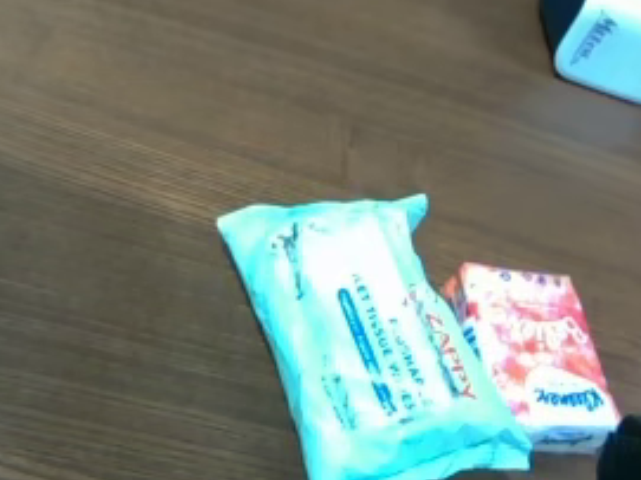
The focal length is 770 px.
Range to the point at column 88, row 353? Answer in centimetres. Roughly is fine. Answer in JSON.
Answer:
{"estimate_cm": 28}
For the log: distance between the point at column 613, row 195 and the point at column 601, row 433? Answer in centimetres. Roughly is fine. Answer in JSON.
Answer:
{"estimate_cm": 19}
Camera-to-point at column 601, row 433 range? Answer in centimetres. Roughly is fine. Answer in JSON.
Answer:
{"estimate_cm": 32}
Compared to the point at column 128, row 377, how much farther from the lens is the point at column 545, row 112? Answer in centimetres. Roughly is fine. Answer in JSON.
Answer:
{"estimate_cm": 21}
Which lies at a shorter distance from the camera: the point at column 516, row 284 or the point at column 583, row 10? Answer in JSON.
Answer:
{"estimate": "point at column 516, row 284"}
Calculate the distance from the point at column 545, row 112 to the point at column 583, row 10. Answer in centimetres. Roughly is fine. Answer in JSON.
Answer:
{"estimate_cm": 7}
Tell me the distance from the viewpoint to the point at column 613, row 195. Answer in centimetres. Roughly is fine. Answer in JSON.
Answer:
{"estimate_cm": 46}
